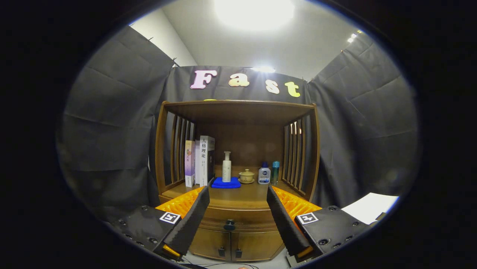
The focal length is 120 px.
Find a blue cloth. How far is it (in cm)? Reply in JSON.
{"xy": [219, 184], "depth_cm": 50.9}
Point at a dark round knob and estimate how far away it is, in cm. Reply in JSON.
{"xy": [229, 227], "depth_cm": 29.9}
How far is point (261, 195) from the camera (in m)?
0.440
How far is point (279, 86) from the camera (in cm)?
134.4
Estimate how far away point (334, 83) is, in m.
0.893
